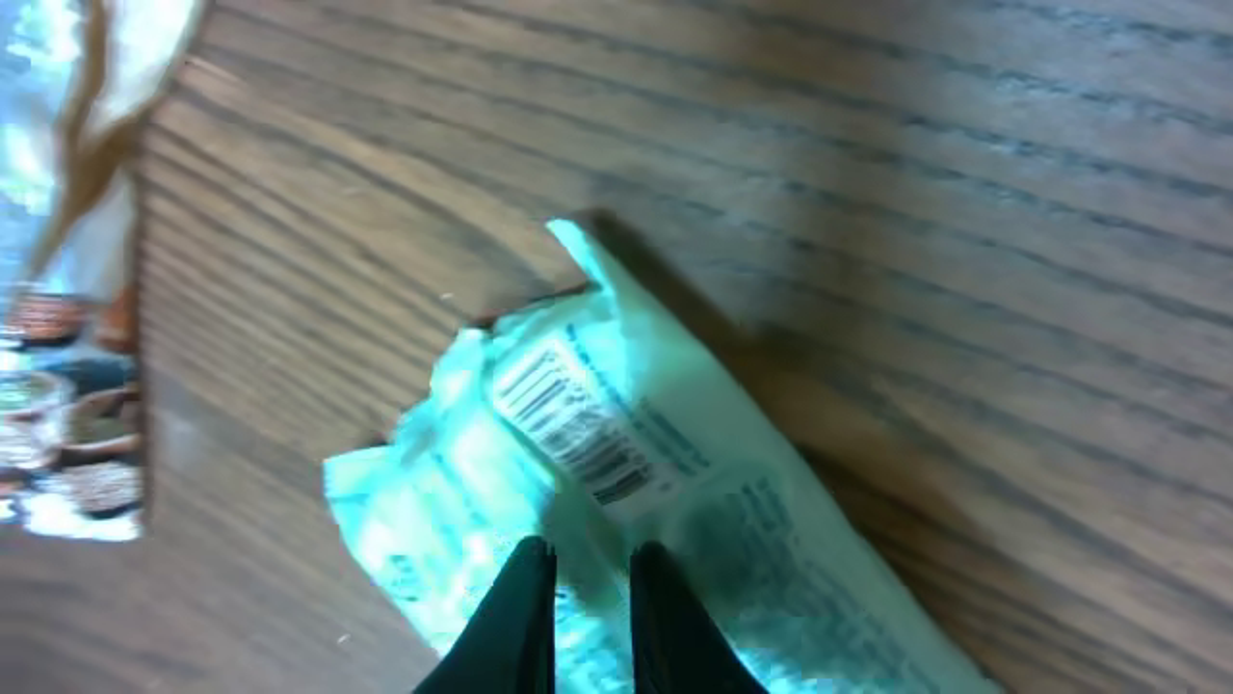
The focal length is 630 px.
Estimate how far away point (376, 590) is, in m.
0.143
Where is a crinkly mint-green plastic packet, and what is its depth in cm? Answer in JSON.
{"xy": [588, 440], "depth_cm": 9.2}
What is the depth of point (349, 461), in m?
0.121
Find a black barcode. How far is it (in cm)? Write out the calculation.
Location: (550, 405)
Edge pixels: (518, 369), (630, 494)
Apparent size = √((630 - 518)² + (494 - 369)²) = 168 px
True size ≈ 2.5 cm
Depth = focal length · true size / apparent size = 630 · 2.5 / 168 = 9.4 cm
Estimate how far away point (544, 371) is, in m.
0.093
